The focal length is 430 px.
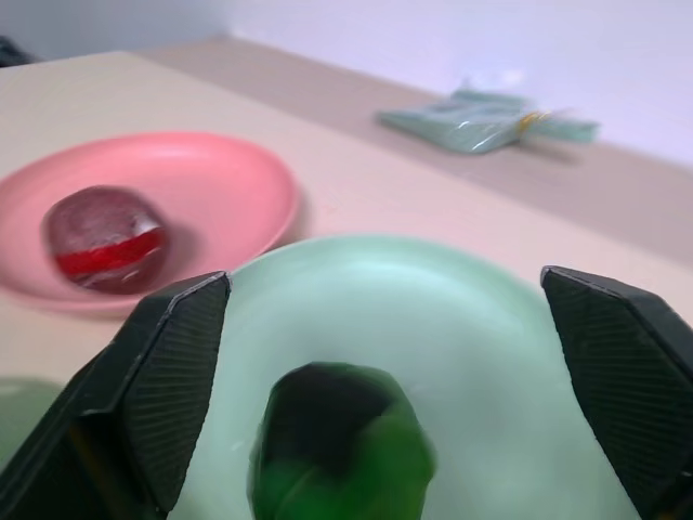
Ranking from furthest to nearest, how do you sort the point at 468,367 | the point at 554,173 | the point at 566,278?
the point at 554,173 → the point at 468,367 → the point at 566,278

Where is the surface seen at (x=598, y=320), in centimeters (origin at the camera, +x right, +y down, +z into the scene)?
(4.7, 1.1, 7.8)

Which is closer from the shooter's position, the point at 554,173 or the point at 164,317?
the point at 164,317

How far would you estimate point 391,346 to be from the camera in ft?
0.685

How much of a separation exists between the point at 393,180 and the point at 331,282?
0.143m

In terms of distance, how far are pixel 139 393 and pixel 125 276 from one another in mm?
177

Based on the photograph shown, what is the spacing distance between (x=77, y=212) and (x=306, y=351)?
13.4 centimetres

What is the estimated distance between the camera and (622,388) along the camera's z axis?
72mm

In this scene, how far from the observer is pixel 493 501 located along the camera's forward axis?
0.149 meters

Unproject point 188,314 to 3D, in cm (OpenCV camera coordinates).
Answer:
(-2.7, 1.0, 7.7)

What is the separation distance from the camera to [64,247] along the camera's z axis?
8.18 inches

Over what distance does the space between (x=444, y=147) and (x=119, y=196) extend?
0.286m

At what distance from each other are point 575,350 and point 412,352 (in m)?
0.124

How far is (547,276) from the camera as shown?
0.316ft

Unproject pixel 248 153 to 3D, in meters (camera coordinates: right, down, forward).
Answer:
(-0.069, -0.080, 0.324)

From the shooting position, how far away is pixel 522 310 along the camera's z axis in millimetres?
213

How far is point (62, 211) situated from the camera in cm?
21.4

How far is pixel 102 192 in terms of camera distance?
22.2 cm

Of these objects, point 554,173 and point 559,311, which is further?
point 554,173

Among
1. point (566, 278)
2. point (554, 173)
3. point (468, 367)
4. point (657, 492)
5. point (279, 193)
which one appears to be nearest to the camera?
point (657, 492)

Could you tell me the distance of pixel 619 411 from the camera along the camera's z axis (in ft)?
0.238

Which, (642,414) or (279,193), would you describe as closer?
(642,414)

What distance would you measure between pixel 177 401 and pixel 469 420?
140 mm
